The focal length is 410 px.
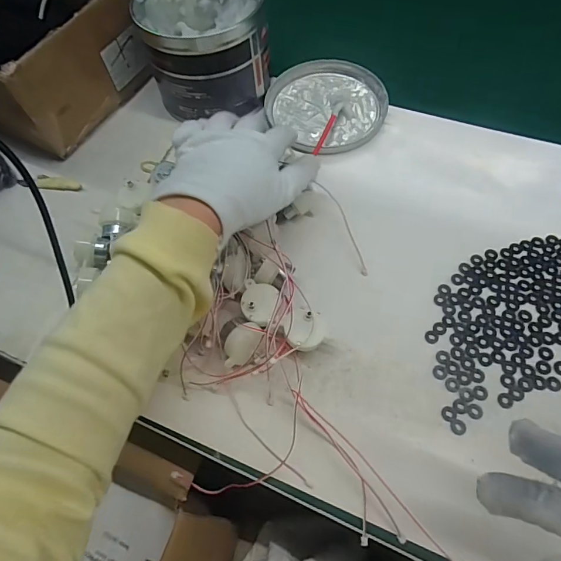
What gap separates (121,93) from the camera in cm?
45.9

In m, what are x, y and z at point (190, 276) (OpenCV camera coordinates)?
(-0.056, -0.002, 0.256)

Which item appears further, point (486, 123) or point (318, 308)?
point (486, 123)

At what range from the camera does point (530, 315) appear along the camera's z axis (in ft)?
1.08

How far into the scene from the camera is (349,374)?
1.049 ft

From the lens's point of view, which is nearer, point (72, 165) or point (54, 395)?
point (54, 395)

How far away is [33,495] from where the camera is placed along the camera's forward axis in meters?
0.22

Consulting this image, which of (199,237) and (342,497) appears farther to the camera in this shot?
(342,497)

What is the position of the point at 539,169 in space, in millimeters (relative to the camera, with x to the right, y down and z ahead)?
(247, -107, 389)

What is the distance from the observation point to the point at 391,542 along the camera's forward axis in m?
0.27

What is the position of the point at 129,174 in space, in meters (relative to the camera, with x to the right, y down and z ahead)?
(-0.154, -0.109, 0.421)

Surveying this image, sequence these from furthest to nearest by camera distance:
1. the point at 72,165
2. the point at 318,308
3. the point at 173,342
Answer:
the point at 72,165, the point at 318,308, the point at 173,342

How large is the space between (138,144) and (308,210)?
0.21 m

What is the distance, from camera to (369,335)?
0.33m

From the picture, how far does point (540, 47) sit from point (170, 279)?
2.977ft

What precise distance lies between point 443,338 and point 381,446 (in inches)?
3.84

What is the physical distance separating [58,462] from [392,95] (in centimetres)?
102.5

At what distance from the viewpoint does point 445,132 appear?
41.9 centimetres

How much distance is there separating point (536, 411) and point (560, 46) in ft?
2.62

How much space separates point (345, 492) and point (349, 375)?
0.261ft

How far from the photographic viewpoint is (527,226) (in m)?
0.36

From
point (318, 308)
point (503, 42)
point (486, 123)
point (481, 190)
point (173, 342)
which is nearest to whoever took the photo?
point (173, 342)

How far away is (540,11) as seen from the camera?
0.75 metres
